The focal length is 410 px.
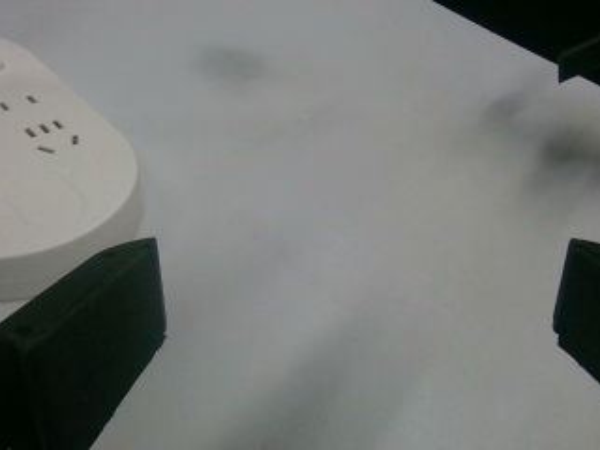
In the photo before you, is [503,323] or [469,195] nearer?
[503,323]

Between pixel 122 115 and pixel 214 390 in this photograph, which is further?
pixel 122 115

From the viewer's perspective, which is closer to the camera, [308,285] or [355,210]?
[308,285]

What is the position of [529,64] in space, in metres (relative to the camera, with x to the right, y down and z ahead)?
(0.295, -0.206, 0.503)

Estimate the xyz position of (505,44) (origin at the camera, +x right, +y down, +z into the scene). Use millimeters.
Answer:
(277, -244, 531)

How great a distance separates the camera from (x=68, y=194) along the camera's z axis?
7.01 inches

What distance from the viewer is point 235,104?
11.84 inches

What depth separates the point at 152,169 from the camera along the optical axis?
0.24 metres

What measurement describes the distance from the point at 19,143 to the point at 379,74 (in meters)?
0.30

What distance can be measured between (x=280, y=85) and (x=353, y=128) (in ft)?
0.24

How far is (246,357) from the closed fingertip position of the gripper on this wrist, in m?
0.09

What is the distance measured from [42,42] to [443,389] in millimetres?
345

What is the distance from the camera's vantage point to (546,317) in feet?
0.75

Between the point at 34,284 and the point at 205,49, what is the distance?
245mm

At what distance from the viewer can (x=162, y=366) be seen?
16.8 cm

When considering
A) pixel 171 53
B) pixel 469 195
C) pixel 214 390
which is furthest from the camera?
pixel 171 53

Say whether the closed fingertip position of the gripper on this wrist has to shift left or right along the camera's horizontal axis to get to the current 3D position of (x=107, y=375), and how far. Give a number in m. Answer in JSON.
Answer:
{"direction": "left", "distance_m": 0.048}

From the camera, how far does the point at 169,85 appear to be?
29.7 cm

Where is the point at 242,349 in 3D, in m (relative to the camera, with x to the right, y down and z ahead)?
(-0.025, 0.055, 0.179)

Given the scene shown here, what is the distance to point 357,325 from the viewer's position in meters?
0.20

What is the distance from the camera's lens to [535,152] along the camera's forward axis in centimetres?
35.7

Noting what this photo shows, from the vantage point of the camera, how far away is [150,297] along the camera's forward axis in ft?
0.27

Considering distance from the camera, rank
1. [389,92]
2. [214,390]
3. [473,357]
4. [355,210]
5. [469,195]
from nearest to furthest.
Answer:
[214,390] → [473,357] → [355,210] → [469,195] → [389,92]

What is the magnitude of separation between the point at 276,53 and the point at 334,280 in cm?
24.1

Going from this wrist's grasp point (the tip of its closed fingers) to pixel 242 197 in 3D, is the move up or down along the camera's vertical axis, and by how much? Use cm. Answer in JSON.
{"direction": "up", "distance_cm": 2.2}

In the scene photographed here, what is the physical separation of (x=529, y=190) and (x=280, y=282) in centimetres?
22.7

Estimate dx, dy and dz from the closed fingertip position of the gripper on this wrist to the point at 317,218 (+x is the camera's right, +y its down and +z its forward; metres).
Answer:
(-0.005, -0.010, 0.131)
